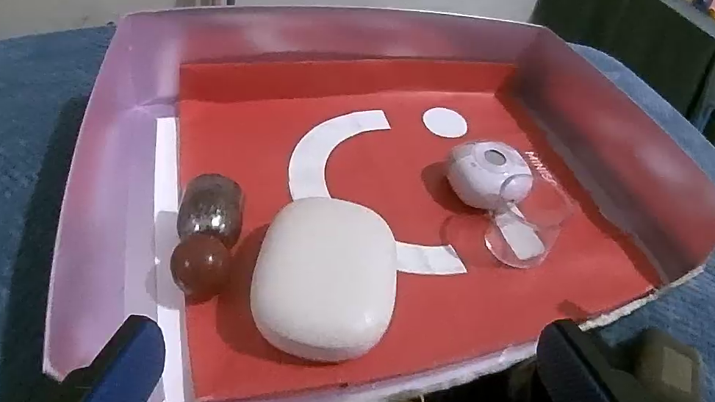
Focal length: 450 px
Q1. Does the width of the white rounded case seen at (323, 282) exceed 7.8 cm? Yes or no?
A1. No

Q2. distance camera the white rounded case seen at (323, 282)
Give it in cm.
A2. 17.2 cm

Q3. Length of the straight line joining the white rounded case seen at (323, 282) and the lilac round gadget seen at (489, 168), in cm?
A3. 12.7 cm

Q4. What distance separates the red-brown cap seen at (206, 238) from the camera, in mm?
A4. 180 mm

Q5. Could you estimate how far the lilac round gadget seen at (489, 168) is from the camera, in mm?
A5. 248 mm

